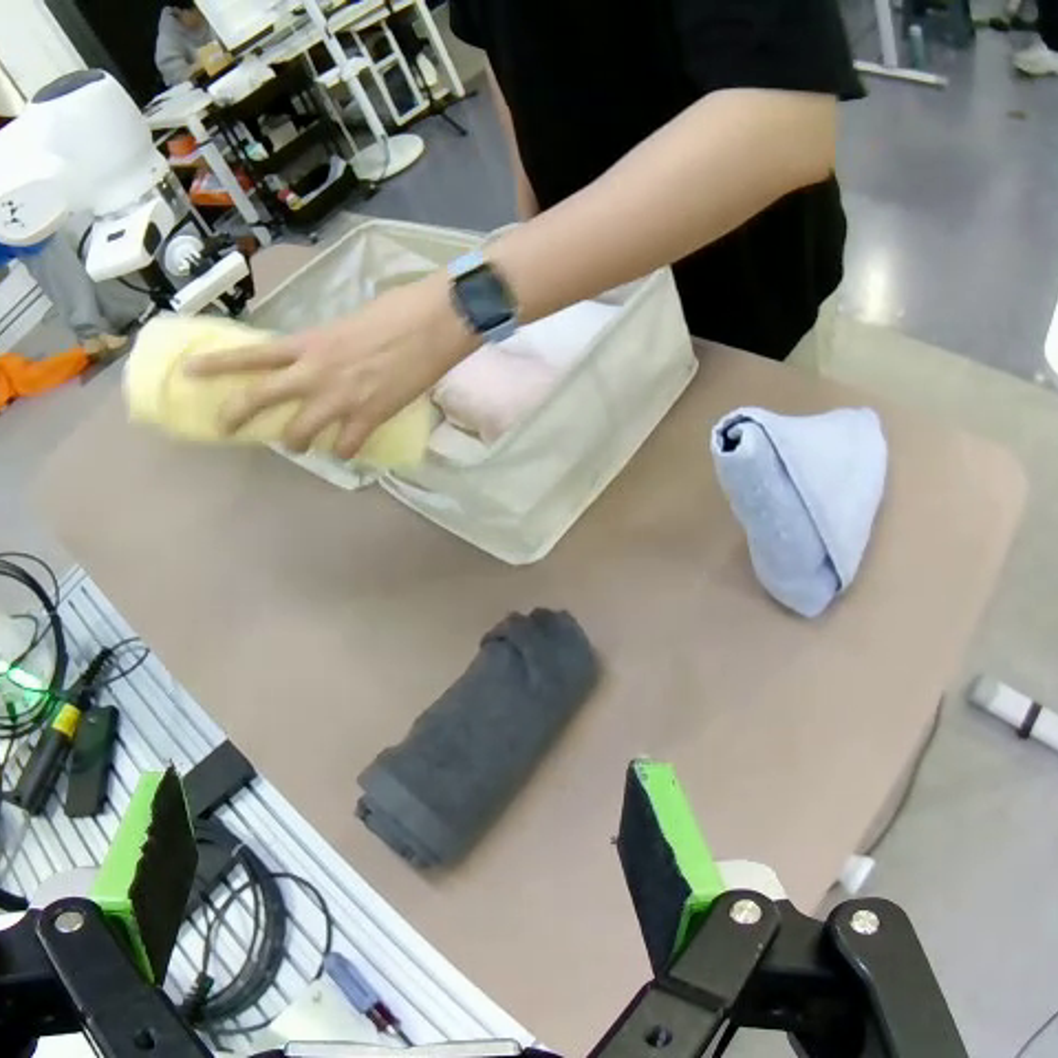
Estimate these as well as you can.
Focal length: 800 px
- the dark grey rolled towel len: 20.9 cm.
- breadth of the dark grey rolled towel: 8.5 cm.
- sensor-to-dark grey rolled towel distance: 53.6 cm.
